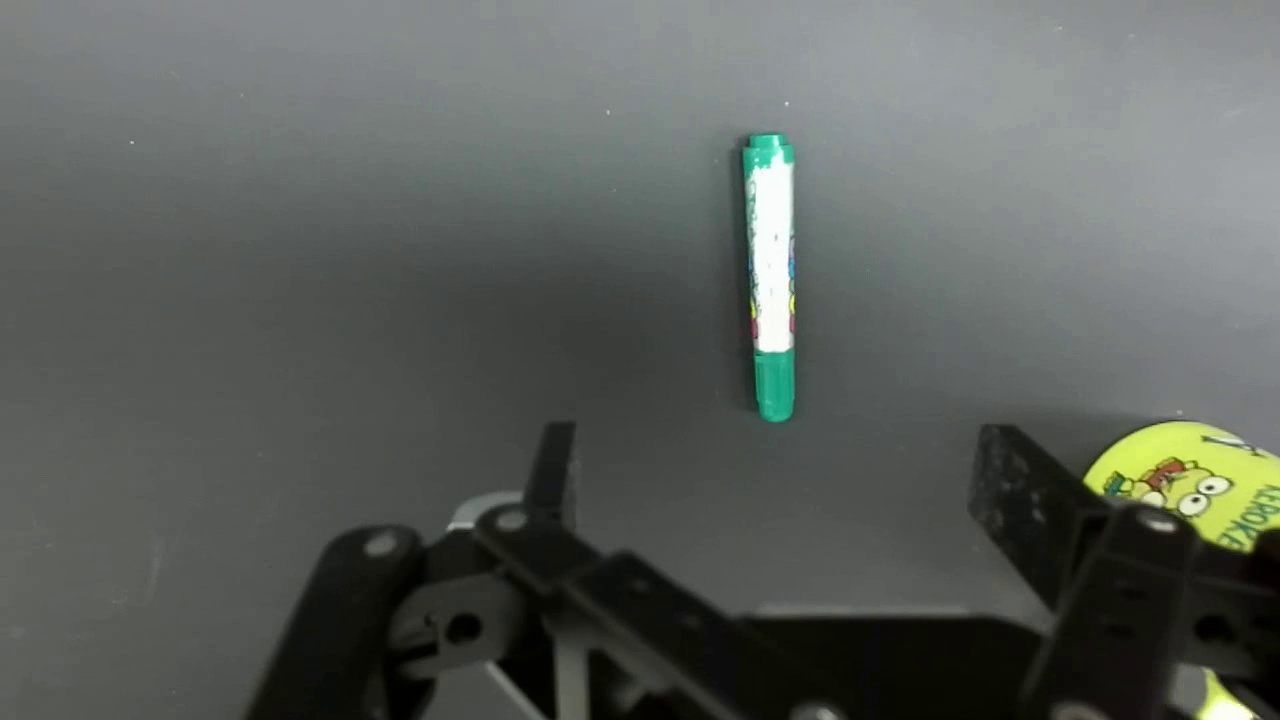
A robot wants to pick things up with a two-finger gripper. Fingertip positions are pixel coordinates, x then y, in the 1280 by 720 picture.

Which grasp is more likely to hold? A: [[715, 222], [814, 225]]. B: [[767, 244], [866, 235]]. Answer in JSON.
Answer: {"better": "A", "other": "finger_hits_object"}

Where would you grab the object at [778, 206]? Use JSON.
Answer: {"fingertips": [[721, 285], [813, 278]]}

